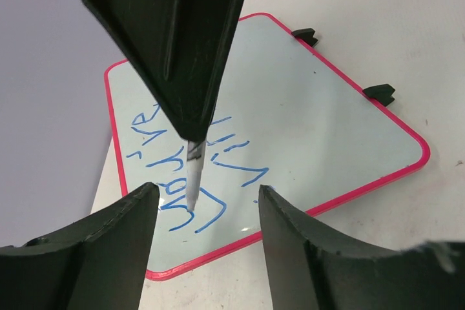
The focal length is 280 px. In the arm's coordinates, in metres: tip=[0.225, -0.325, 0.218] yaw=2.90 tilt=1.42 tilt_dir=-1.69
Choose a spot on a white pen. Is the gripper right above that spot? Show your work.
White pen: pixel (196, 146)
Spot straight below the gripper: (335, 248)
Offset right in the image ≈ 0.002 m
Offset up in the image ≈ 0.021 m
Image right, in the arm's axes = (cos(yaw), sin(yaw)) = (cos(2.90), sin(2.90)) = (-0.971, 0.239)
Image up, in the arm's axes = (-sin(yaw), cos(yaw)) = (-0.239, -0.971)
Move = offset right × image right + offset up × image up = 0.002 × (-0.971, 0.239) + 0.021 × (-0.239, -0.971) = (-0.007, -0.020) m
Goal = tip + move = (0.225, -0.325) + (-0.007, -0.020) = (0.218, -0.345) m
Distance to move = √((-0.007)² + (-0.020)²) = 0.021 m
Lined up (within 0.02 m)? 0.021 ≥ 0.02, so no
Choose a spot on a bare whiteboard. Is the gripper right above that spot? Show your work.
Bare whiteboard: pixel (305, 139)
Spot straight below the gripper: (335, 248)
Offset right in the image ≈ 0.013 m, ignoring height (the point only appears left of the landing spot because of the viewpoint)
Offset up in the image ≈ 0.094 m
Image right, in the arm's axes = (cos(yaw), sin(yaw)) = (cos(2.90), sin(2.90)) = (-0.971, 0.239)
Image up, in the arm's axes = (-sin(yaw), cos(yaw)) = (-0.239, -0.971)
Move = offset right × image right + offset up × image up = 0.013 × (-0.971, 0.239) + 0.094 × (-0.239, -0.971) = (-0.035, -0.088) m
Goal = tip + move = (0.225, -0.325) + (-0.035, -0.088) = (0.190, -0.413) m
Distance to move = √((-0.035)² + (-0.088)²) = 0.095 m
Lined up (within 0.02 m)? 0.095 ≥ 0.02, so no
